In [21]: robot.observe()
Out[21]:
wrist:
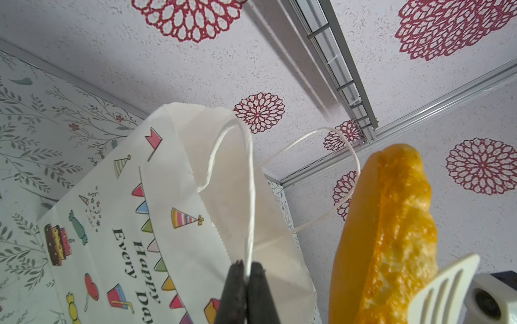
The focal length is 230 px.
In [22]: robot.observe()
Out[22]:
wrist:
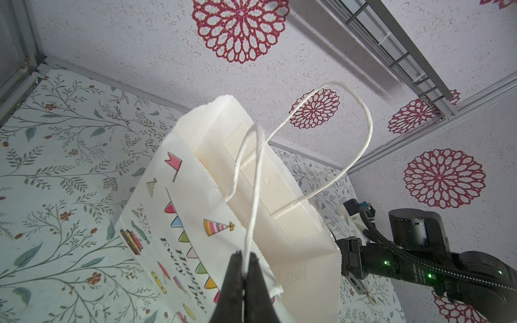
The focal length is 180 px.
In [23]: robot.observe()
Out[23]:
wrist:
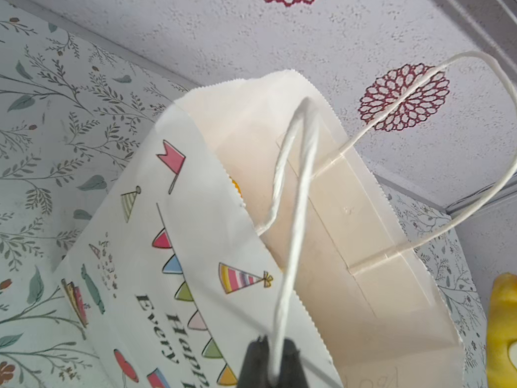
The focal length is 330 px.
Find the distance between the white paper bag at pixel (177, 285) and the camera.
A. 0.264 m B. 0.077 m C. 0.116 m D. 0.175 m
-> D. 0.175 m
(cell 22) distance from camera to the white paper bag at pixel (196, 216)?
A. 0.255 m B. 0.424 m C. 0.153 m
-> C. 0.153 m
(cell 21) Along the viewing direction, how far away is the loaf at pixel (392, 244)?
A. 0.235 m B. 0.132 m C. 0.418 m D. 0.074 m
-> B. 0.132 m
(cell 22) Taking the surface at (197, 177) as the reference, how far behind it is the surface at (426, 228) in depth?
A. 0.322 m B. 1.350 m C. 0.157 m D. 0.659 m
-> C. 0.157 m
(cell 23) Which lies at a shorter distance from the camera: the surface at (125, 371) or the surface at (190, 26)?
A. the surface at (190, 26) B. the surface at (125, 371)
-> B. the surface at (125, 371)
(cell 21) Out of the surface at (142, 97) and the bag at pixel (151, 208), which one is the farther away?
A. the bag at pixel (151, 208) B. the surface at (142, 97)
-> B. the surface at (142, 97)
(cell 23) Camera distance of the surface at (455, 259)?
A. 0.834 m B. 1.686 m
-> A. 0.834 m
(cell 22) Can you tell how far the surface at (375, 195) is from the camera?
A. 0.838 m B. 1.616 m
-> A. 0.838 m
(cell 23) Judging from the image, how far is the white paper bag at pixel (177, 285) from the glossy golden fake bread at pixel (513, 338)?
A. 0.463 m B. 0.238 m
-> B. 0.238 m
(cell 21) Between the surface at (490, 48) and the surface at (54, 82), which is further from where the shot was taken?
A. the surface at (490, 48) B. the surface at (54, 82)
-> A. the surface at (490, 48)
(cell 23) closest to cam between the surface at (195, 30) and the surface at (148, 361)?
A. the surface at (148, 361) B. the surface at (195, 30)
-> A. the surface at (148, 361)
